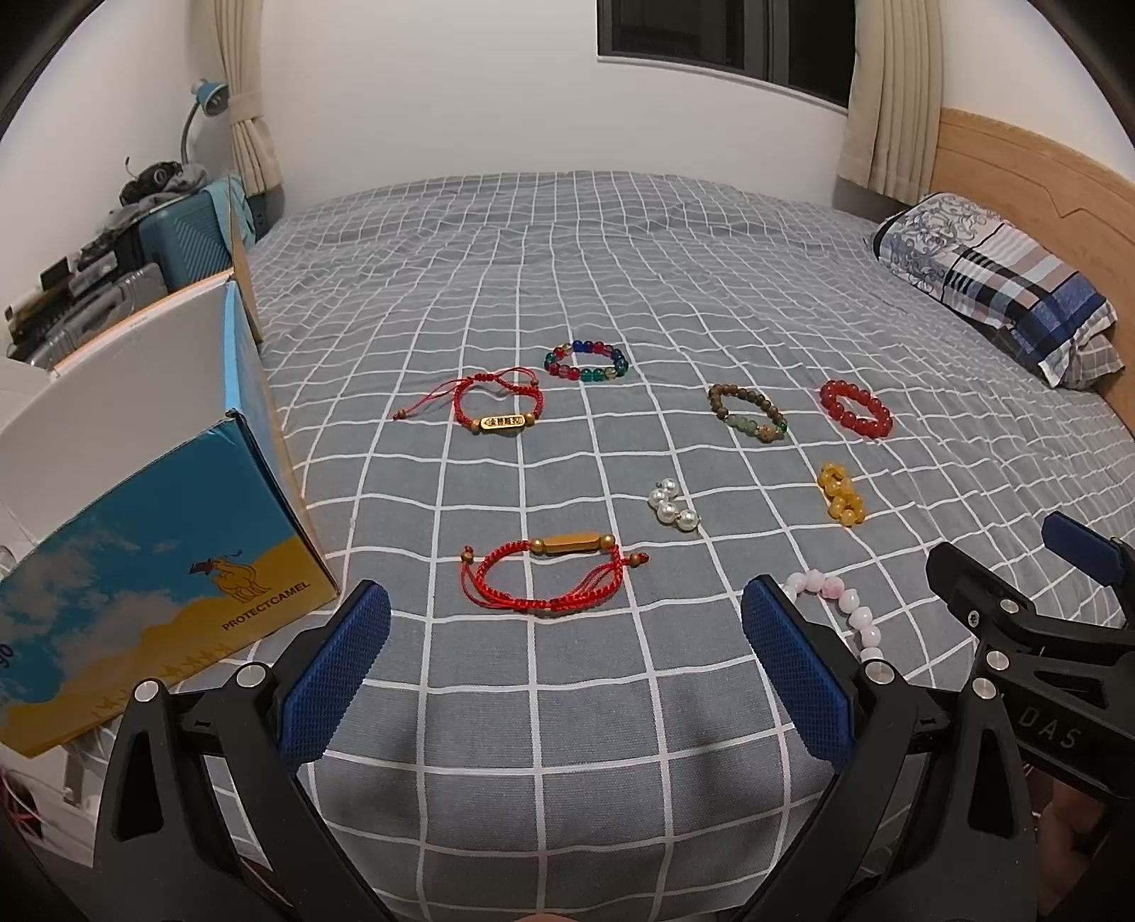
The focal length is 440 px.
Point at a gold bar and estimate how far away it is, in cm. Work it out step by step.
Position in the image: (494, 424)
Edge pixels: (480, 424), (524, 421)
Size in pixels = √((524 - 480)² + (424 - 421)²) = 44 px
Real size ≈ 3.0 cm
Distance from the camera = focal length · real size / size in pixels = 440 · 3.0 / 44 = 30.0 cm
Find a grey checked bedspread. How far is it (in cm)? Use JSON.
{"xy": [608, 763], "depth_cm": 13.8}
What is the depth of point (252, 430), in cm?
13.2
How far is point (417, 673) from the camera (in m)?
0.17
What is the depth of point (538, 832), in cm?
11.8
